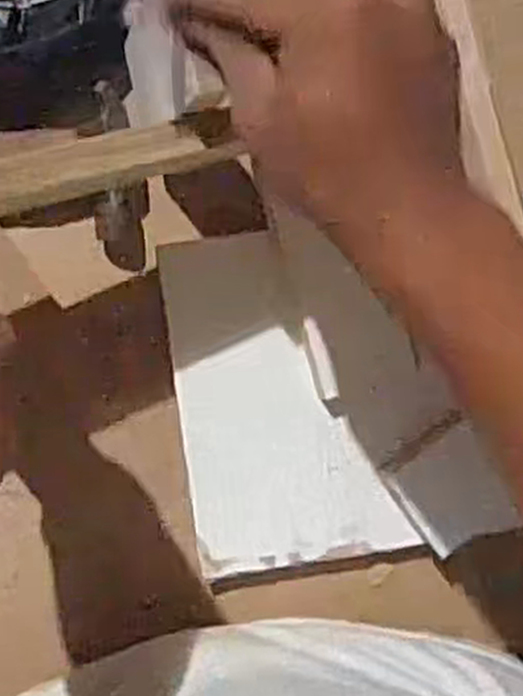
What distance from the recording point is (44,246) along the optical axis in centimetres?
54.9

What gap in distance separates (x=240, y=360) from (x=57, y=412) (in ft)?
0.38

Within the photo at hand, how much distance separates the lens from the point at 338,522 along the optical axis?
1.967 feet

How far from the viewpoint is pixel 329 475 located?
59.7 centimetres

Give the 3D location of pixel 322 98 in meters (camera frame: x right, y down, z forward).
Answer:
(0.022, -0.090, 0.337)

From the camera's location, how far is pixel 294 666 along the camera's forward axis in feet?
1.67

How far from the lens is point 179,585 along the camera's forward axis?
1.980ft

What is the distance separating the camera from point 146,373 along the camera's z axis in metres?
0.58

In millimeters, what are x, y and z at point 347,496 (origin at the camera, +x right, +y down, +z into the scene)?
(51, 90, 599)

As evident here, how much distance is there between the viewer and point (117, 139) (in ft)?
1.39

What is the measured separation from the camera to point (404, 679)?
0.51m

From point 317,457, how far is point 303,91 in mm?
300

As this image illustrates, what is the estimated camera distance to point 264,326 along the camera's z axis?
579mm

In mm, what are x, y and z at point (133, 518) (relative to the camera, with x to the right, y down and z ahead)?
(-82, 105, 598)
